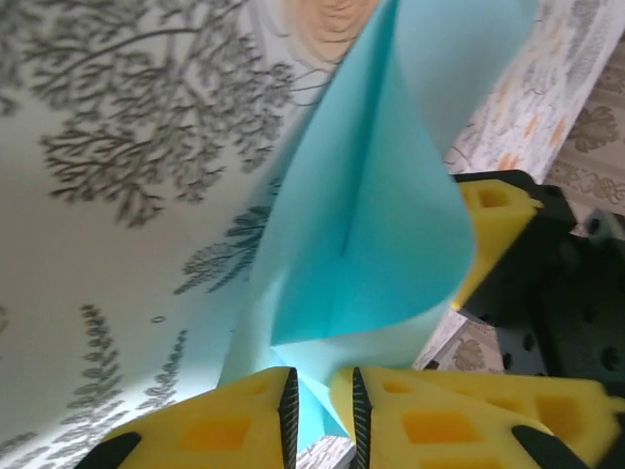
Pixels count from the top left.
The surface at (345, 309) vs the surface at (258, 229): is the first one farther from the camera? yep
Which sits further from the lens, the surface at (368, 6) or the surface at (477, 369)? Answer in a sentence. I think the surface at (477, 369).
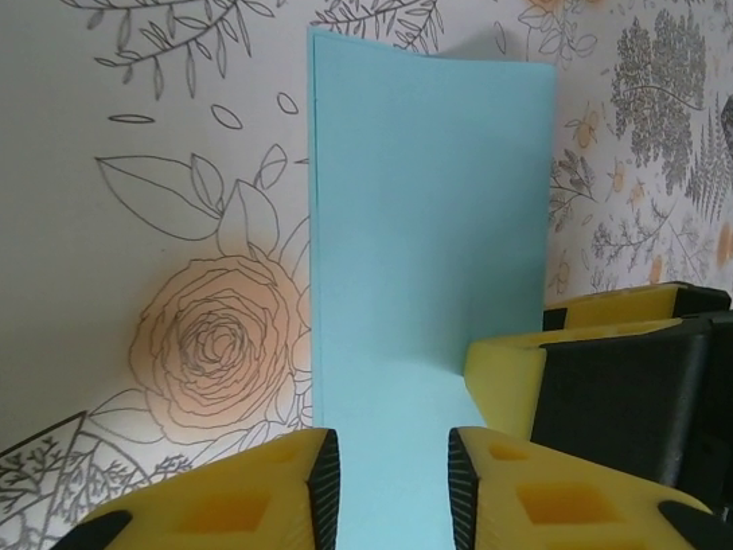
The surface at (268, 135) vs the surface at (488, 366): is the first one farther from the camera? nope
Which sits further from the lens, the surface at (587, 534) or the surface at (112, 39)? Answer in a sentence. I think the surface at (112, 39).
